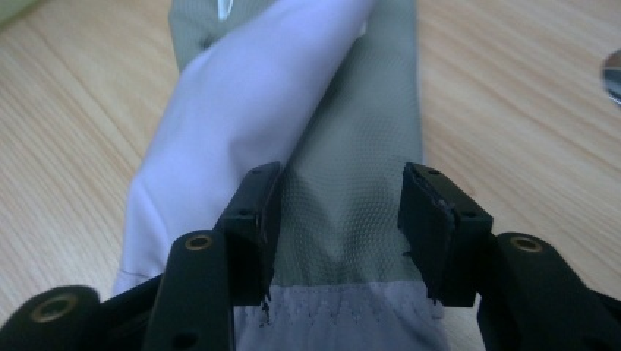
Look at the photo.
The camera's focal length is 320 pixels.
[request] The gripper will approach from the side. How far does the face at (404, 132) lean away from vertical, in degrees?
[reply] around 62 degrees
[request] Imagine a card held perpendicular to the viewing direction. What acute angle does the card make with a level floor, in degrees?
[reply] around 22 degrees
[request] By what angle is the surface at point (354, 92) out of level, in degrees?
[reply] around 5 degrees
